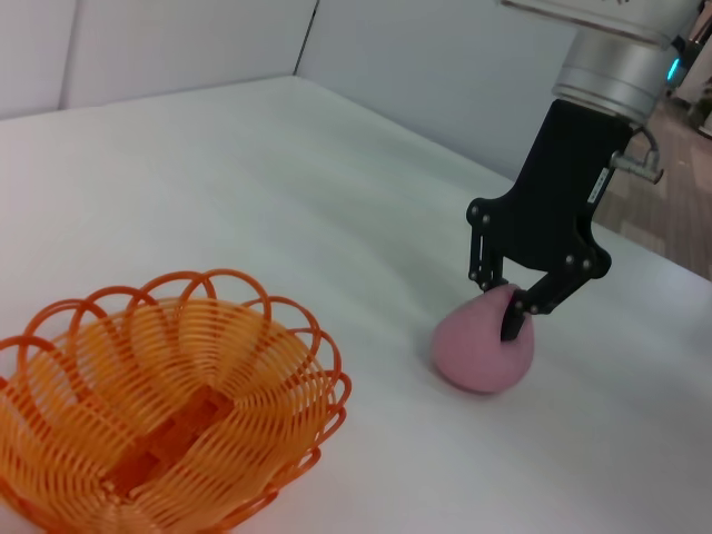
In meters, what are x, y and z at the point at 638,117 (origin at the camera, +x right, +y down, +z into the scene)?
(0.149, -0.079, 0.352)

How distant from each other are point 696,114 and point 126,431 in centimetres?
633.9

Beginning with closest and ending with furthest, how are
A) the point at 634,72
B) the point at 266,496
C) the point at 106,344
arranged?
the point at 266,496
the point at 106,344
the point at 634,72

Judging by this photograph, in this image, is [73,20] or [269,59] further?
[269,59]

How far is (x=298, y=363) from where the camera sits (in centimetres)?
34.7

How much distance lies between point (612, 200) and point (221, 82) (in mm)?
3152

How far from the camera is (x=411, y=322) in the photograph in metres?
0.465

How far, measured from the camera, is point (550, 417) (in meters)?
0.430

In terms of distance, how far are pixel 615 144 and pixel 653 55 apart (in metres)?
0.046

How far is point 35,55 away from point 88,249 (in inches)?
7.37

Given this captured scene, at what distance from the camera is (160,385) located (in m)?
0.320

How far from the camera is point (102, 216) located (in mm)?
437

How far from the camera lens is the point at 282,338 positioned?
355 mm

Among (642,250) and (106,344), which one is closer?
(106,344)

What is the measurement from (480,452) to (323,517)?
4.48 inches

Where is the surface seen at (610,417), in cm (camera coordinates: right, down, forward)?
(17.4, 9.8, 45.5)

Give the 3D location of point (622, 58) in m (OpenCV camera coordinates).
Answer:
(0.138, -0.107, 0.344)

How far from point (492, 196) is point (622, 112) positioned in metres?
0.400

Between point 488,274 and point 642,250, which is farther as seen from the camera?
point 642,250

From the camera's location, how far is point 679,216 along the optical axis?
3.692 m

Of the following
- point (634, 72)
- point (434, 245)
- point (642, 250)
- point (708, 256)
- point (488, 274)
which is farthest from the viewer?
point (708, 256)

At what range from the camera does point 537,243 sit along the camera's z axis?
1.246 ft

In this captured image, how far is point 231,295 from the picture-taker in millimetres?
416
